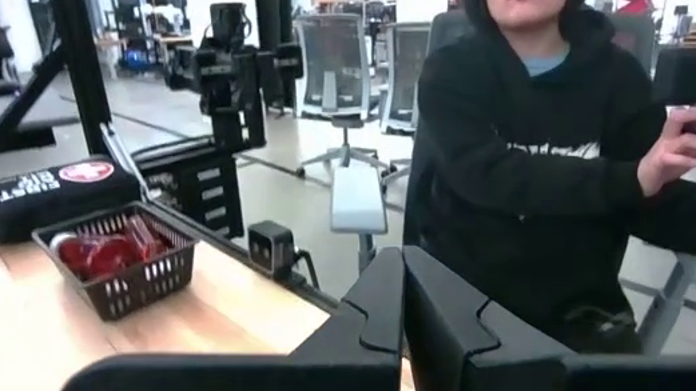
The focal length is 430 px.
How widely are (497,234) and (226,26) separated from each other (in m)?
0.58

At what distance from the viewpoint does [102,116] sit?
0.72 m

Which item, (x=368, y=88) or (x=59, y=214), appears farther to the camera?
(x=368, y=88)

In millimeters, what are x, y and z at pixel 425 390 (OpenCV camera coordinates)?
(15, 37, 82)

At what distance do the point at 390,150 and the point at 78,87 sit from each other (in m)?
3.09

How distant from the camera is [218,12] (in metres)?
0.77

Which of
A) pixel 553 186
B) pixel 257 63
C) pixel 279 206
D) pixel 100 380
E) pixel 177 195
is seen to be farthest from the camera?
pixel 279 206

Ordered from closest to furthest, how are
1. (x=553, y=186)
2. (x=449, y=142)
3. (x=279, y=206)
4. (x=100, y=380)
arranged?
(x=100, y=380) → (x=553, y=186) → (x=449, y=142) → (x=279, y=206)

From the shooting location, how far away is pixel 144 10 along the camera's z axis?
438.3 cm

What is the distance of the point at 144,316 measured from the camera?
1.369 ft

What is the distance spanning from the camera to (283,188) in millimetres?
3326

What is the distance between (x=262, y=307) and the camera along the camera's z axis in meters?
0.42

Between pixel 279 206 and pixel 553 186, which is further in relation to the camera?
pixel 279 206

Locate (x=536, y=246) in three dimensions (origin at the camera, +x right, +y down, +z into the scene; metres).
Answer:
(0.258, 0.069, 0.582)

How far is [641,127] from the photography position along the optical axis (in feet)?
1.85

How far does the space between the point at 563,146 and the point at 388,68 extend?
8.174 ft

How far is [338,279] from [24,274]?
1.71 meters

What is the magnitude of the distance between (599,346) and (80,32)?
893 mm

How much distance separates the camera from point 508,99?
0.60m

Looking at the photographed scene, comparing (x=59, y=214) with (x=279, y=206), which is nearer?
(x=59, y=214)

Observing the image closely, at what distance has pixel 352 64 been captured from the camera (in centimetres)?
324.2

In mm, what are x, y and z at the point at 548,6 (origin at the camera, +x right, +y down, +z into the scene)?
(270, -256, 565)

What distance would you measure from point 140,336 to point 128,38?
4928 mm
